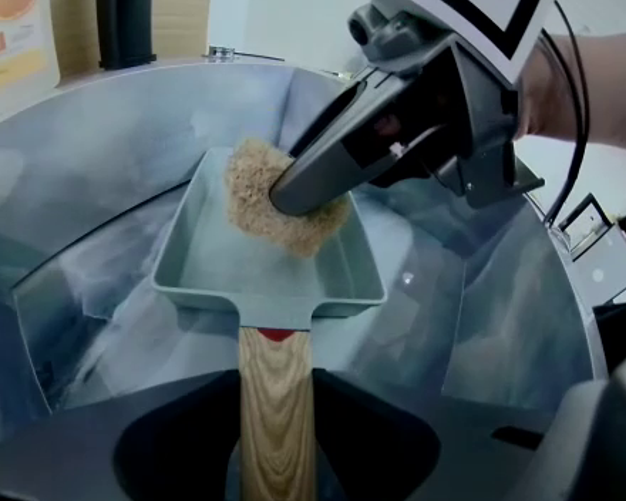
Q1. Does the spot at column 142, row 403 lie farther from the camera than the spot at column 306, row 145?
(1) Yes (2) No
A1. (2)

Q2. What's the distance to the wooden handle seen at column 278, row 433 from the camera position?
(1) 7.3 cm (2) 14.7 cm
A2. (1)

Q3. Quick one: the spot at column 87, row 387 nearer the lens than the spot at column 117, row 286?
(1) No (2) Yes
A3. (2)

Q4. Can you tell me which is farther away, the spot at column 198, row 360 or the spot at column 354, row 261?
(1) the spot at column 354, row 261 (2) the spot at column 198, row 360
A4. (1)

